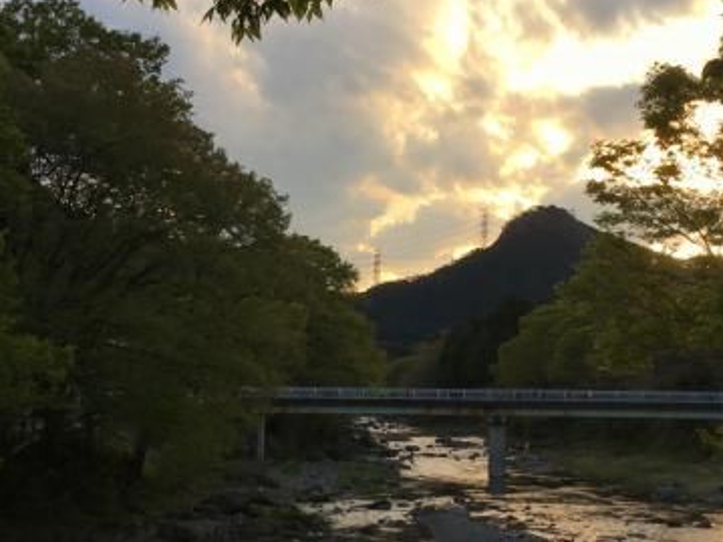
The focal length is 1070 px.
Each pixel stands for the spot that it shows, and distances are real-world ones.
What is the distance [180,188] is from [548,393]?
34.6m

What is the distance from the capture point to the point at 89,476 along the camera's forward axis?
3651 cm

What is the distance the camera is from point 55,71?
31881 mm

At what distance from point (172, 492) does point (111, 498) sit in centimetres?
571

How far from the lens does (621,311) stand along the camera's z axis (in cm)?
1456

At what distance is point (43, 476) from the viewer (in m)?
34.9

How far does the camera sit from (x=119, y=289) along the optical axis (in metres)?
33.3

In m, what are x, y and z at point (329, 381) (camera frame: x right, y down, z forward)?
(-2.16, 7.48, 71.32)

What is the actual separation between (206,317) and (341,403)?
30218 millimetres

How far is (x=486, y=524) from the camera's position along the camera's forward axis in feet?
127

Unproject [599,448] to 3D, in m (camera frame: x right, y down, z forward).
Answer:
(17.29, 12.93, 76.86)

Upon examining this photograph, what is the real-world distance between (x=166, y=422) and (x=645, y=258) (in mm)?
20368

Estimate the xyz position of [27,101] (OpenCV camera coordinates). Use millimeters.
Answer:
(-9380, -4685, 30688)

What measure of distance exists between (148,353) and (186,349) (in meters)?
1.12

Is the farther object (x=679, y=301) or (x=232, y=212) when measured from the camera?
(x=232, y=212)

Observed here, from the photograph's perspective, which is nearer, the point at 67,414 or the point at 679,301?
the point at 679,301

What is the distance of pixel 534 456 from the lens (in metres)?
78.5

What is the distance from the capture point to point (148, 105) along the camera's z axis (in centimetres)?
3205

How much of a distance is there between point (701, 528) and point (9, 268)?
2633 centimetres

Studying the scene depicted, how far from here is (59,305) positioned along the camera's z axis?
105 feet
